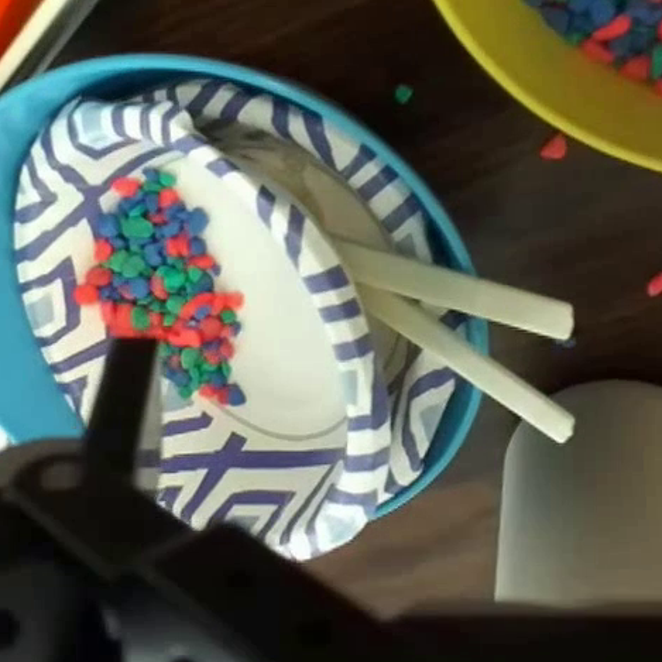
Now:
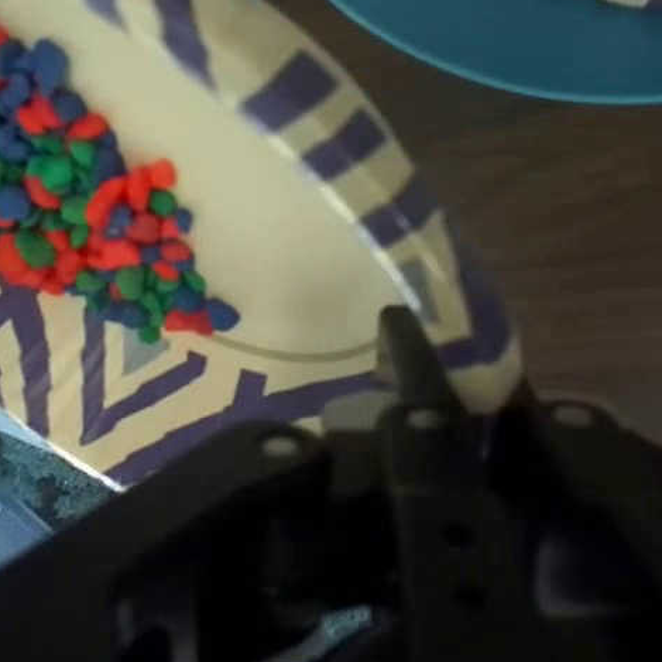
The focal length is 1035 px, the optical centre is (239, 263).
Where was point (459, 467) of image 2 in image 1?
on the gripper
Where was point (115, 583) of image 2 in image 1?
on the gripper
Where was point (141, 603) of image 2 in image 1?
on the gripper
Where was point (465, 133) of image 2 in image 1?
hidden
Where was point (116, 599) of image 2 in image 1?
on the gripper
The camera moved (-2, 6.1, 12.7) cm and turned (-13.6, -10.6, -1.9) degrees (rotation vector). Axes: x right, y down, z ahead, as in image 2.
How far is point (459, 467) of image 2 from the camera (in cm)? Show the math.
In image 1: it moves with the camera, so can't triangulate
Estimated depth ≈ 11.5 cm
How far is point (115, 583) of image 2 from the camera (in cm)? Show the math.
In image 1: it moves with the camera, so can't triangulate
Estimated depth ≈ 9.6 cm
